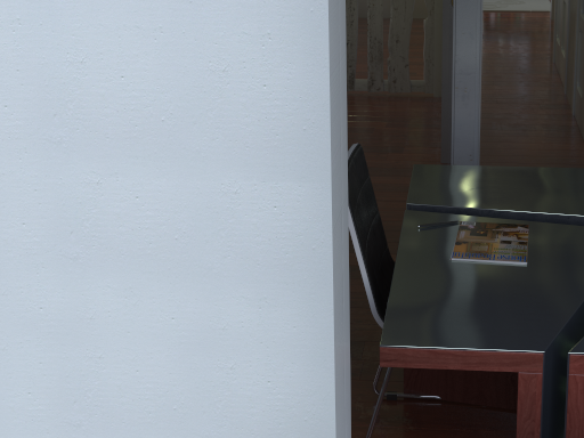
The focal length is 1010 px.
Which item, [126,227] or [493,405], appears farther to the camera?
[493,405]

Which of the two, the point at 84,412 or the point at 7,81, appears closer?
the point at 7,81

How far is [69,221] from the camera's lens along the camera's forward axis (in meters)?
1.91

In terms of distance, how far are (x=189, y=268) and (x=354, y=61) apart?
5.81 m

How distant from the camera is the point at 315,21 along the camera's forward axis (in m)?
1.70

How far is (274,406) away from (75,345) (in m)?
0.40

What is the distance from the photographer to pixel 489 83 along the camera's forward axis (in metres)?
7.84

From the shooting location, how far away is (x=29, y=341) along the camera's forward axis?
2019mm

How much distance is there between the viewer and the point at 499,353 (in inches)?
96.2

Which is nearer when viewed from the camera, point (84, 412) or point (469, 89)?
point (84, 412)

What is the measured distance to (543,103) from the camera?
7.23 m

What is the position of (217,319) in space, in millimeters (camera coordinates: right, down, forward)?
(-137, 186, 1934)

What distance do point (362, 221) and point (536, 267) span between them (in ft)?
1.73

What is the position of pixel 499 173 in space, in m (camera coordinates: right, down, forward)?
(0.76, -0.16, 3.67)

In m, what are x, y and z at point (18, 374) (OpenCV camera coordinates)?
(-0.52, 0.30, 2.05)

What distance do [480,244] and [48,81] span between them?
1605 millimetres

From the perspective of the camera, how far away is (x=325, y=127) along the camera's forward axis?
1765 mm

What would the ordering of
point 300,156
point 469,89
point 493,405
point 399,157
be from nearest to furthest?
point 300,156
point 493,405
point 469,89
point 399,157

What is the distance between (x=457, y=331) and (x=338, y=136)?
104 cm

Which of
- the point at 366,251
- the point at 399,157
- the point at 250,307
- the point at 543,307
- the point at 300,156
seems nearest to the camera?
the point at 300,156

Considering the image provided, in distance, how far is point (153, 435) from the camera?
80.6 inches

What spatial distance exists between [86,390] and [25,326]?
17 cm

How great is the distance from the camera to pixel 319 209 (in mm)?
1821
